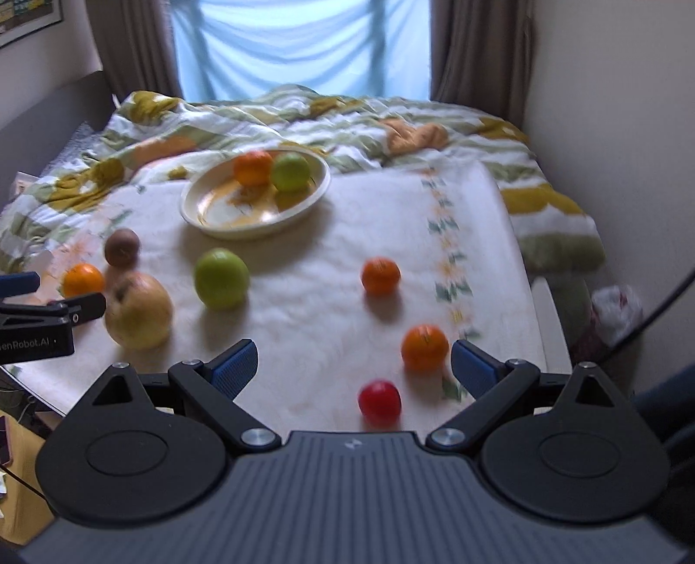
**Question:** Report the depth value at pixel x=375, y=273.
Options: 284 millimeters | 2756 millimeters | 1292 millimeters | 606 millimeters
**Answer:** 284 millimeters

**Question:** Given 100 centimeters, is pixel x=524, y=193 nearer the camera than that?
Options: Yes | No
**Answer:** Yes

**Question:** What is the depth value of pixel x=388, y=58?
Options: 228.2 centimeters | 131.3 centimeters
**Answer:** 131.3 centimeters

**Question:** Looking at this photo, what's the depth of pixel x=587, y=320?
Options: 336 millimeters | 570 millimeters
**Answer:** 570 millimeters

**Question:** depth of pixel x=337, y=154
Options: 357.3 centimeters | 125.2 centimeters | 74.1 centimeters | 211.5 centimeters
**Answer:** 74.1 centimeters

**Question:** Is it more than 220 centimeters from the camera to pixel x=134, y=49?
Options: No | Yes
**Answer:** No

